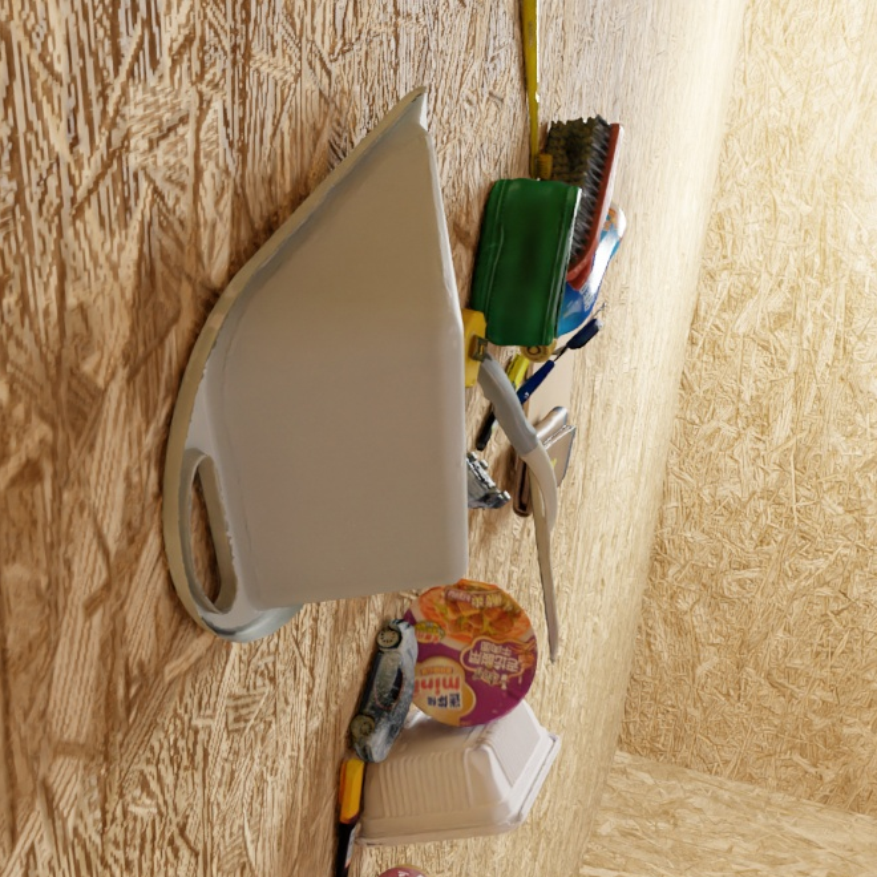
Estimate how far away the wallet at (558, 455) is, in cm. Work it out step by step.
Edges: (567, 409), (515, 513)
Physical span parallel to the image plane: about 11.8 cm
Apparent span = sqrt((567 - 515)^2 + (513 - 409)^2) = 116 px
Focal length: about 1220 px
Depth = focal length * physical span / apparent span = 1220 * 11.8 / 116 = 124.1 cm
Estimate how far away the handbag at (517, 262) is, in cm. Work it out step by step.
Edges: (535, 178), (507, 346)
Physical span parallel to the image plane: about 13.5 cm
Apparent span = sqrt((535 - 507)^2 + (346 - 178)^2) = 170 px
Depth = focal length * physical span / apparent span = 1220 * 13.5 / 170 = 96.9 cm
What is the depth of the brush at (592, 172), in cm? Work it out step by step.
Edges: (595, 117), (571, 287)
Physical span parallel to the image plane: about 14.9 cm
Apparent span = sqrt((595 - 571)^2 + (287 - 117)^2) = 172 px
Depth = focal length * physical span / apparent span = 1220 * 14.9 / 172 = 105.7 cm
